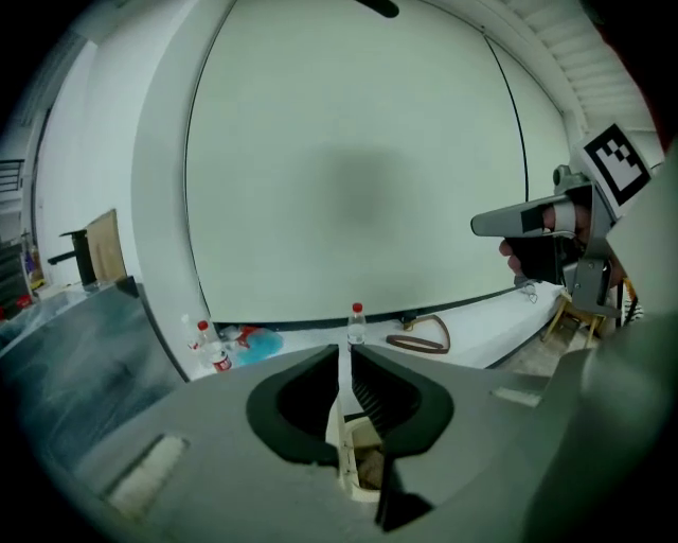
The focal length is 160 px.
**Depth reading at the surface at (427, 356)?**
52.2 cm.

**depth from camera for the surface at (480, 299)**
82.6 cm.

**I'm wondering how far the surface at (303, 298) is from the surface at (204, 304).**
42.1 cm.

